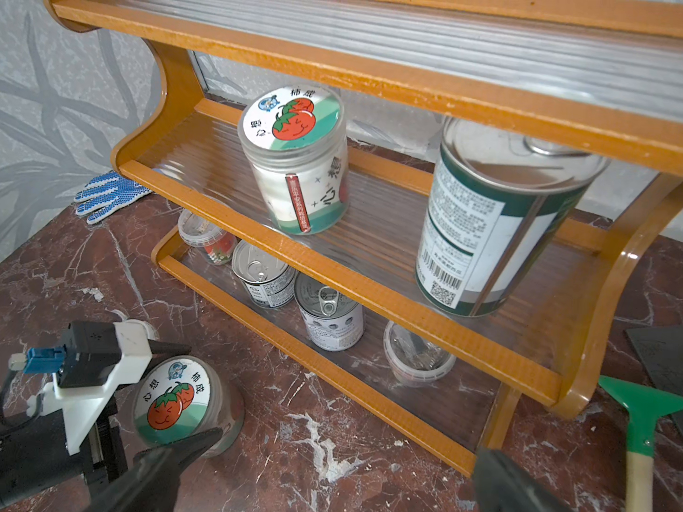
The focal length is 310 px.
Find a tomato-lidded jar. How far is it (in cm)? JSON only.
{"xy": [295, 165], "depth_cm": 23.0}
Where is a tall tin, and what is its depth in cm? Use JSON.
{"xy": [493, 213], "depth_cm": 15.1}
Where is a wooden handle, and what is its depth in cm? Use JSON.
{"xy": [639, 500], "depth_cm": 27.2}
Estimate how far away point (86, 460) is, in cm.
22.5
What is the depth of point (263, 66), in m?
0.189
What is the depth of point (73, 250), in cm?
54.3
